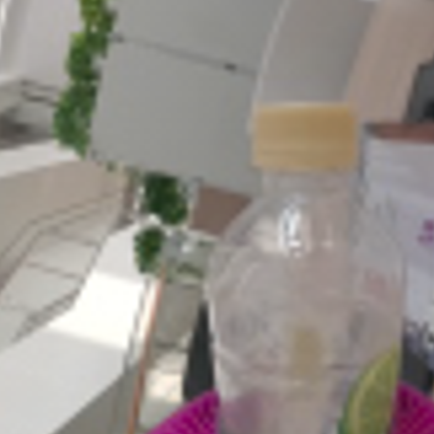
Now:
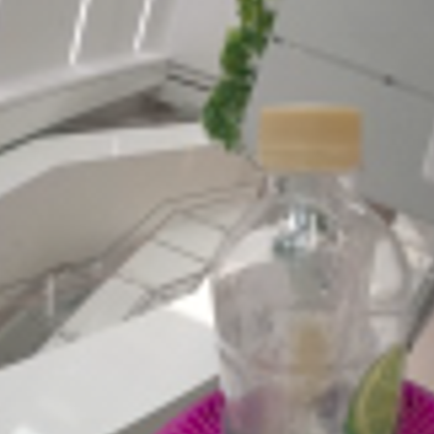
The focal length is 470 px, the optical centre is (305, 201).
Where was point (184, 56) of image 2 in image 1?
[37, 72]
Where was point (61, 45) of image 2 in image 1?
out of view
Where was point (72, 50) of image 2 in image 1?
out of view
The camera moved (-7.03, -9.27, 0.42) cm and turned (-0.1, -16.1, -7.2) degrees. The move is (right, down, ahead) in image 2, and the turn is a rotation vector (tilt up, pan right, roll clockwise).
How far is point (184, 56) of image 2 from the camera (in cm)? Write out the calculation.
Same point in image 1: (37, 72)
Lens distortion: too large to triangulate
Estimated depth ≈ 839.6 cm
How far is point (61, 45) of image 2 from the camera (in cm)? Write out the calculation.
Same point in image 1: out of view, so can't triangulate
Estimated depth ≈ 620.3 cm
